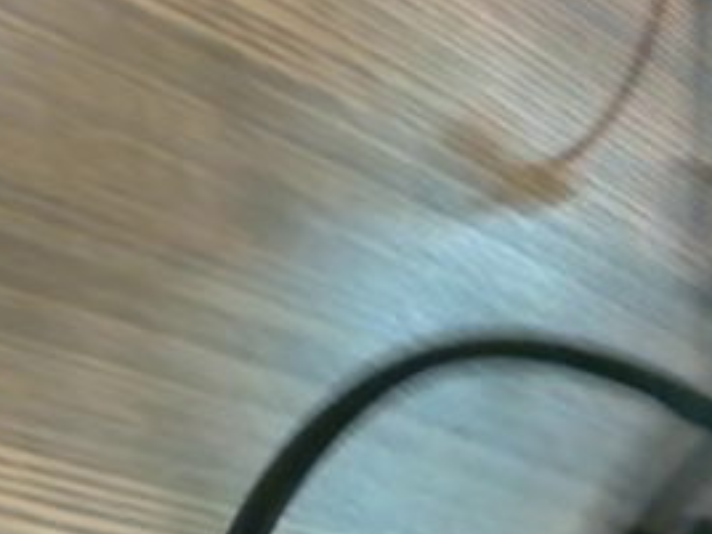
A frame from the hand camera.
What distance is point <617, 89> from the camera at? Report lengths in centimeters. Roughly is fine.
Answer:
28 centimetres.
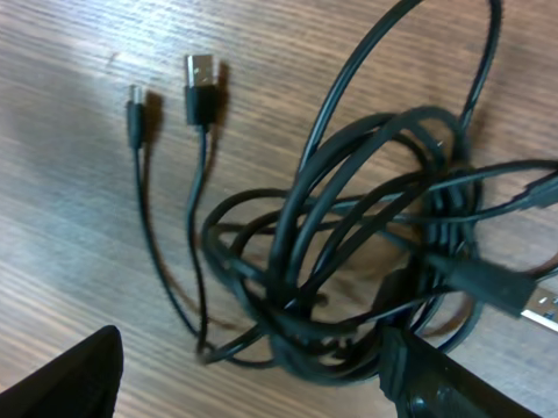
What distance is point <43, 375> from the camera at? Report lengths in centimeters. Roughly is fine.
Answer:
6 centimetres.
